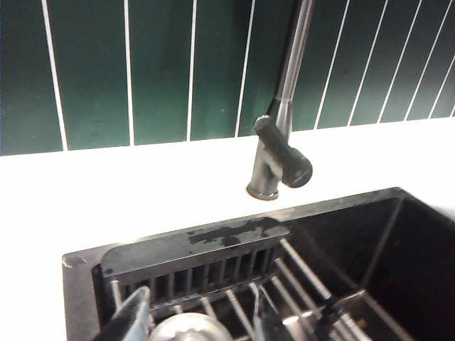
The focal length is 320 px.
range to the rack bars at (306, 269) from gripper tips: 0.277 m.
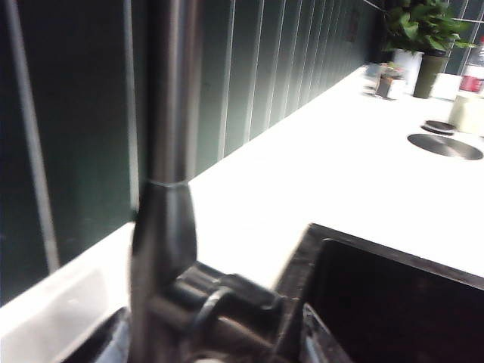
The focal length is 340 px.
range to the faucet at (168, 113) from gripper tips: 0.096 m.
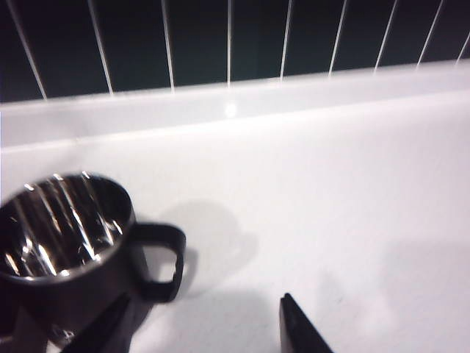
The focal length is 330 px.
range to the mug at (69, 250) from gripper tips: 0.191 m.
